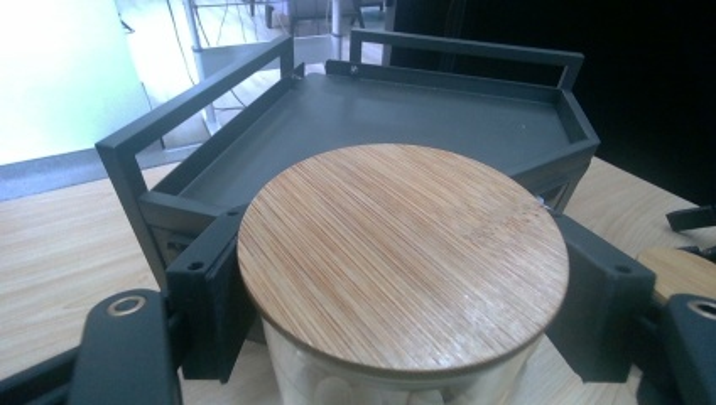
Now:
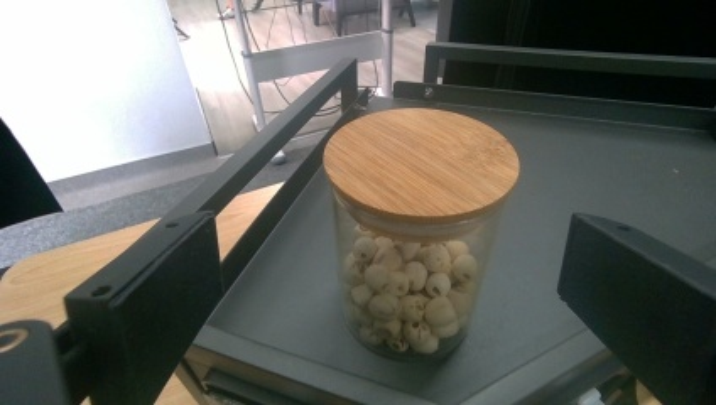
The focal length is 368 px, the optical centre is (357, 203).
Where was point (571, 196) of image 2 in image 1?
[450, 139]
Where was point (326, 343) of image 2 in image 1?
hidden
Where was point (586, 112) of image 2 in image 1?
[473, 88]
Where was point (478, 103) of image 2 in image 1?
[395, 80]
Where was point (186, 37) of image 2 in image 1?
[131, 31]
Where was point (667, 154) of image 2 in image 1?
[522, 117]
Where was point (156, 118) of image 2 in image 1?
[98, 109]
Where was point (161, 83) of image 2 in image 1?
[105, 72]
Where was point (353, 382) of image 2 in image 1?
hidden
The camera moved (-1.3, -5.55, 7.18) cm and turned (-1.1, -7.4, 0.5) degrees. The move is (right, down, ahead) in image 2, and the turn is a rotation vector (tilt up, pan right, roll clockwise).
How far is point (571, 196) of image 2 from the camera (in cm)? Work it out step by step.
Match in image 1: (450, 139)
Lens distortion: small
Without the rotation = (450, 139) rotated by (1.1, 7.4, -0.5) degrees = (502, 128)
Parallax in x = 502 - 571 = -69 px
Pixels from centre = 502 - 357 = 145 px
Depth = (focal length * move right - pixels from centre * move ahead) / parallax = (368 * (-1.3) - 145 * 7.18) / (-69) = (-478.4 - 1041.1) / (-69) = -1519.5 / (-69) = 22.0 cm
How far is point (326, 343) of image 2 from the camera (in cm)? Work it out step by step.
Match in image 1: hidden, so can't triangulate
Depth by eye ~ 15.0 cm
